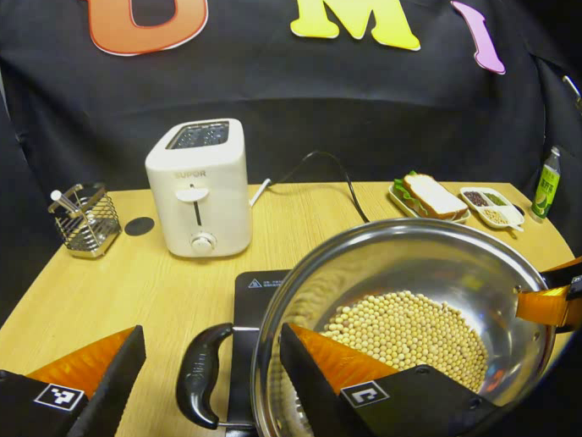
Q1. I'd like the distance from the camera to pixel (402, 168). Use cm. Round it. Tell me briefly.
A1. The camera depth at pixel (402, 168) is 67 cm.

Q2. What distance separates pixel (179, 104) from the camera in cm? Round it. Tell me briefly.
A2. The z-distance from the camera to pixel (179, 104) is 48 cm.

Q3. How distant is pixel (46, 303) from pixel (402, 168) in cm? Round it. Tell me briefly.
A3. The 3D distance between pixel (402, 168) and pixel (46, 303) comes to 80 cm.

Q4. what is distance of pixel (46, 303) to the camera
Use cm. Round it. Tell me briefly.
A4. Pixel (46, 303) appears at a camera distance of 22 cm.

Q5. need distance pixel (213, 35) to pixel (283, 247)
Use cm. Round it. Tell me briefly.
A5. Straight-line distance, pixel (213, 35) to pixel (283, 247): 48 cm.

Q6. Find the distance between pixel (96, 218) and the camera. Use cm. Round it. Tell me briefly.
A6. The image puts pixel (96, 218) at a depth of 31 cm.

Q7. Range to pixel (61, 329) in cm? Round it. Tell me briefly.
A7. Pixel (61, 329) sits 20 cm from the camera.

